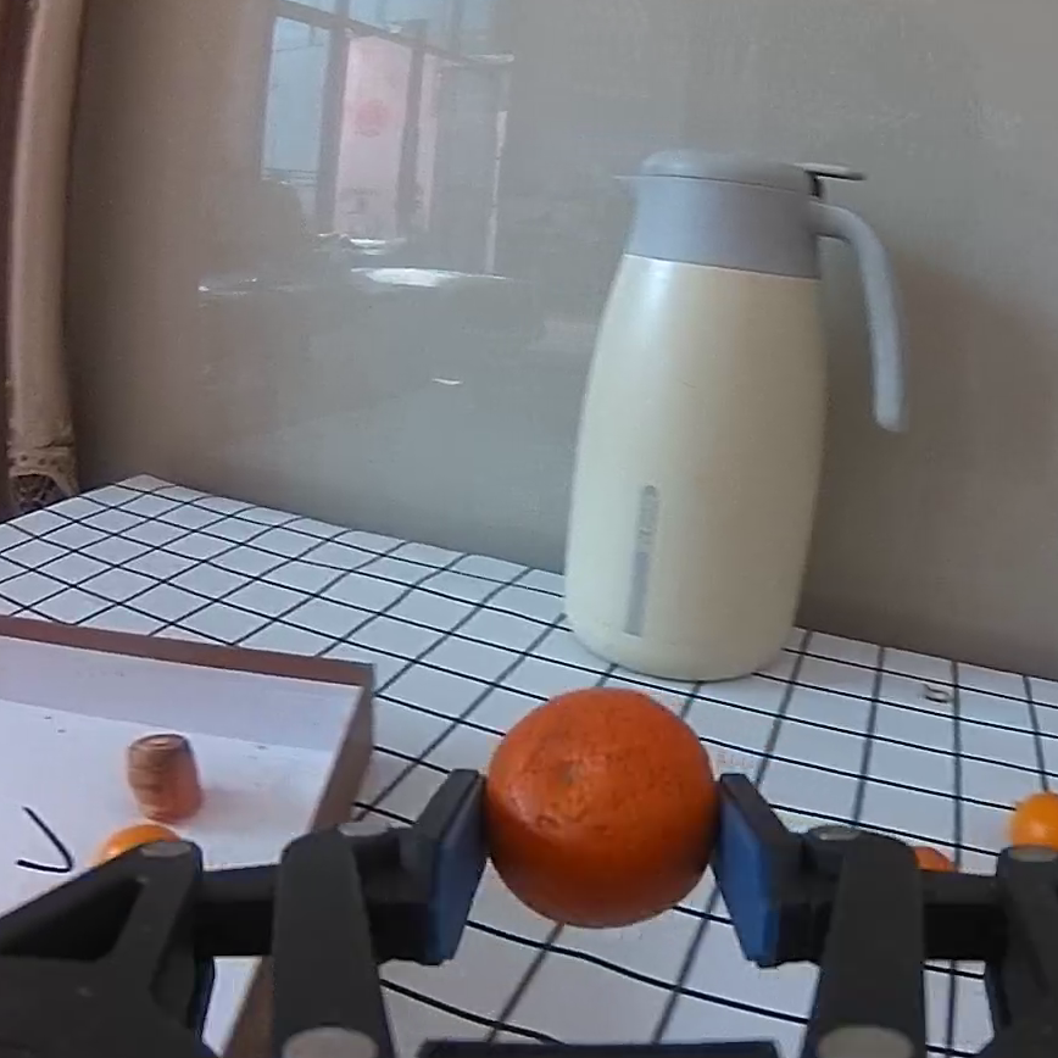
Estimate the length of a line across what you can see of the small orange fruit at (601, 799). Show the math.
True size ≈ 3.7 cm
Edge pixels: (601, 689), (601, 925)
Size in the image = 925 - 689 = 236 px
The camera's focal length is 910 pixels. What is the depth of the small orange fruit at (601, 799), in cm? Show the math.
Depth = focal length * true size / size in the image = 910 * 3.7 / 236 = 14.3 cm
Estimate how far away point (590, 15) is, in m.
0.52
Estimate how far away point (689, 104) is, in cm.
52.1
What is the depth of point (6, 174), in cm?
61.1
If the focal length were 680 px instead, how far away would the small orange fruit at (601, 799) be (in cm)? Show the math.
Depth = focal length * true size / size in the image = 680 * 3.7 / 236 = 10.7 cm
